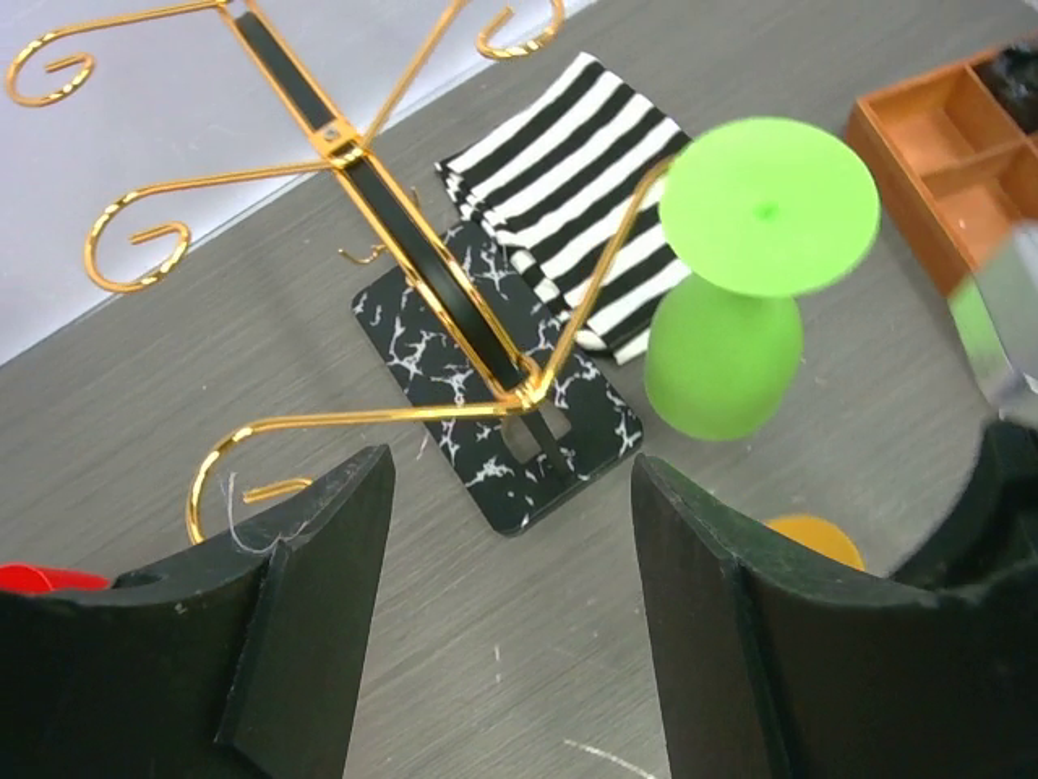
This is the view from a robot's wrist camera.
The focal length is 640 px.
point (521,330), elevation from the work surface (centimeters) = 1.8
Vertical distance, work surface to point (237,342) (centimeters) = 0.0
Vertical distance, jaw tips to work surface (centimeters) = 35.0
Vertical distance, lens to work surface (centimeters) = 49.3
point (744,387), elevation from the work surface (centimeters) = 18.6
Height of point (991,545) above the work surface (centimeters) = 28.8
